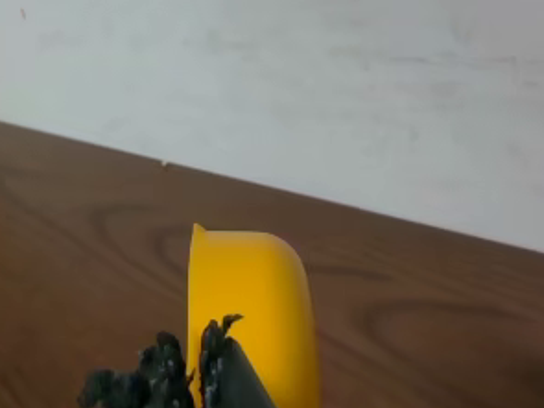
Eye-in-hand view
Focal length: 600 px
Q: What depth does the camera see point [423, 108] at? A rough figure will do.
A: 44 cm
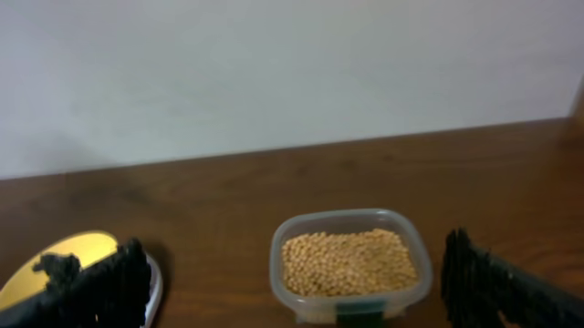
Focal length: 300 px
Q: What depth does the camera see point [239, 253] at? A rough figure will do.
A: 42 cm
